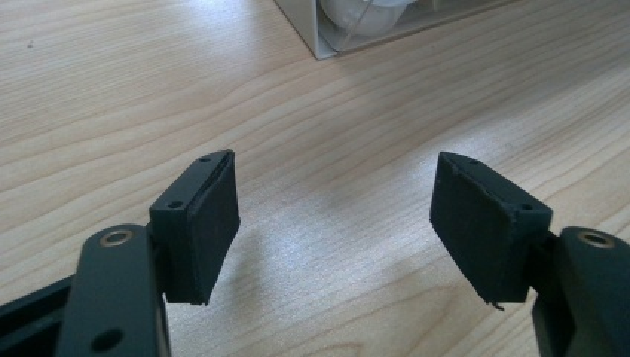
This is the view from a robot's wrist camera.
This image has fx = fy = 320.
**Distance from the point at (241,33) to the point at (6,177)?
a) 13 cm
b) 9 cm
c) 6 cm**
a

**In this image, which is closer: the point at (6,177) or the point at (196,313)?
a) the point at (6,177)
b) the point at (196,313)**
b

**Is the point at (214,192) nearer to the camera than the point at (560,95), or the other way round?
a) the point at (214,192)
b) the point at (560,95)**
a

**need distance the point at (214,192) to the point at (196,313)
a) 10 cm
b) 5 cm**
b

